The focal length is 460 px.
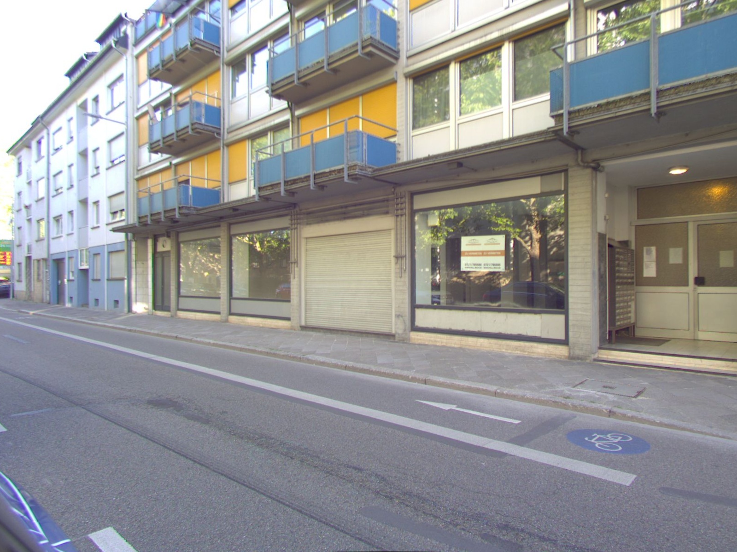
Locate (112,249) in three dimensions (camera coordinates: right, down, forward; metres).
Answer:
(-12.85, -1.29, 23.67)

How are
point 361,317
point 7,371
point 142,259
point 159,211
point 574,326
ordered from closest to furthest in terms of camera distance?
point 574,326 → point 7,371 → point 361,317 → point 159,211 → point 142,259

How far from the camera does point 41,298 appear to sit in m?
34.1

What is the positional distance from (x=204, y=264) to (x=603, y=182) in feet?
52.8

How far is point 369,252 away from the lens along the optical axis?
1139 centimetres

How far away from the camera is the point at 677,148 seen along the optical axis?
6.99m

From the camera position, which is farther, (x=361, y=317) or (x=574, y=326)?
(x=361, y=317)

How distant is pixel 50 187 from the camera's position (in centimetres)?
3243

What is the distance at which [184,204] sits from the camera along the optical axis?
49.9 ft

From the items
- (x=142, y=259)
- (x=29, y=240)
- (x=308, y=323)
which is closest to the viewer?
(x=308, y=323)

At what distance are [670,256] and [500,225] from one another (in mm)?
5950

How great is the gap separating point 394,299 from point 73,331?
1207cm

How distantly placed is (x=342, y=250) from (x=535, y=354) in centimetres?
564

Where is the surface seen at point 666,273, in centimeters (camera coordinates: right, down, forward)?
(598, -4, 895)

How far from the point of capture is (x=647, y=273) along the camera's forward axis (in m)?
9.17

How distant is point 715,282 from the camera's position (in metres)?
8.42

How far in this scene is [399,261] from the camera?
10527 mm

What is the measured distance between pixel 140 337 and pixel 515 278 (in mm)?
11688

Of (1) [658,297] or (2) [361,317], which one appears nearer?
(1) [658,297]

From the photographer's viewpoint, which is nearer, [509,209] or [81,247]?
[509,209]

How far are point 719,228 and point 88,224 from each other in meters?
28.6

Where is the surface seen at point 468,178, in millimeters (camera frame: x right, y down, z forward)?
(2046, -1943, 9302)

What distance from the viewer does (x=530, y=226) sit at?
1485 centimetres
